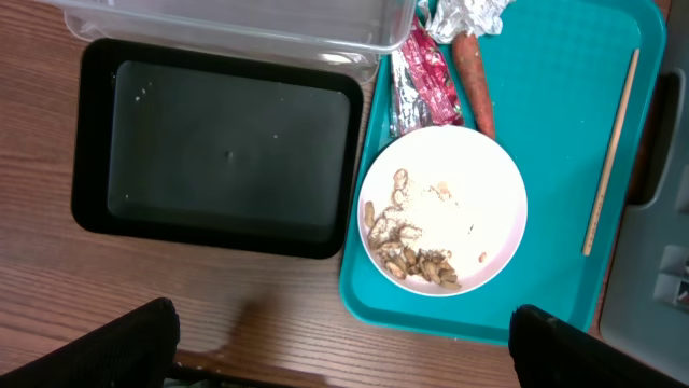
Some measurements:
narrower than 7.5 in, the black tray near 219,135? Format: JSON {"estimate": false}
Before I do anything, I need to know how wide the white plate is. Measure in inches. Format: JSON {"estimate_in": 7.3}
